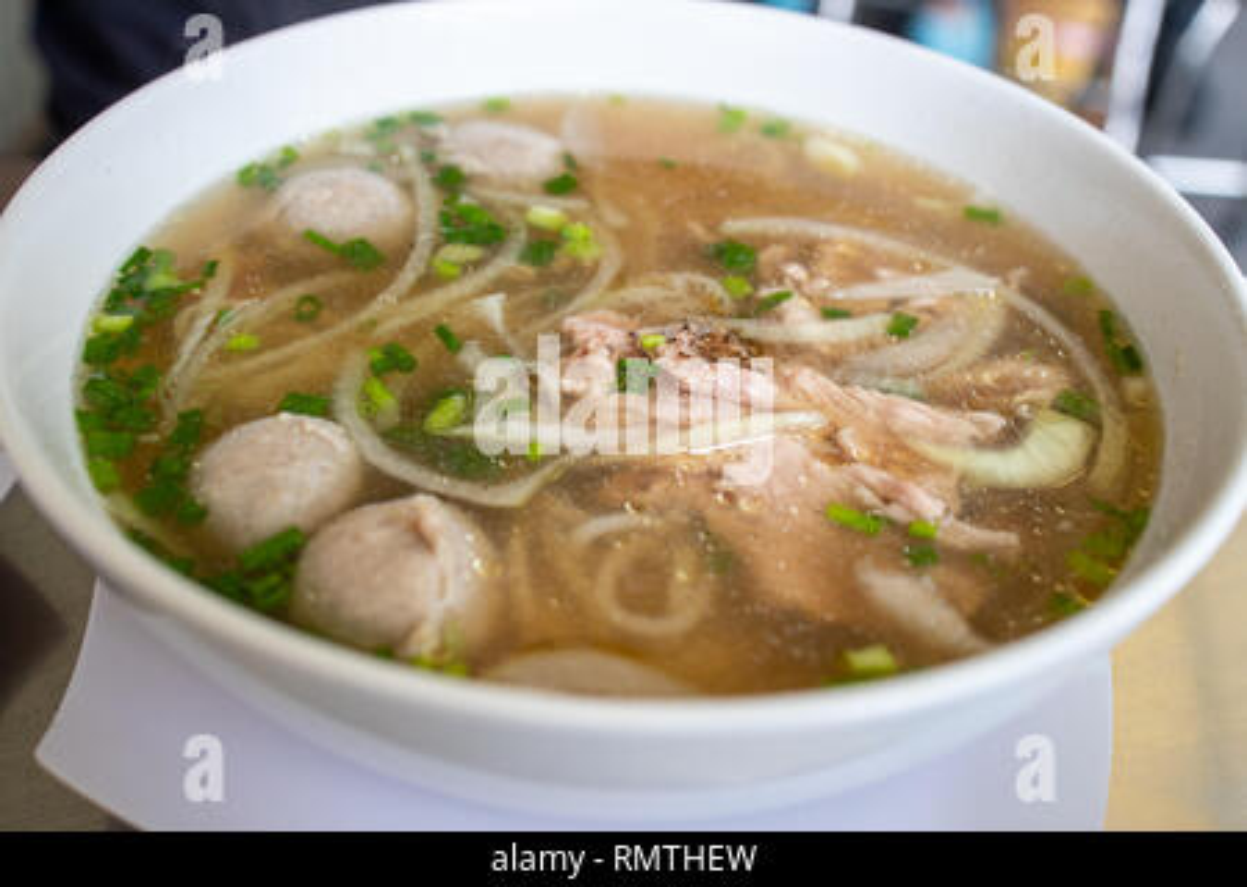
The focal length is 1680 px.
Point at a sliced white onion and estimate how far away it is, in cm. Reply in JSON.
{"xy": [1023, 458], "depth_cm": 27.4}
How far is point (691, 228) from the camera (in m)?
0.33
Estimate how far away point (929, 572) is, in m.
0.25
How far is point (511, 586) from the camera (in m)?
0.25
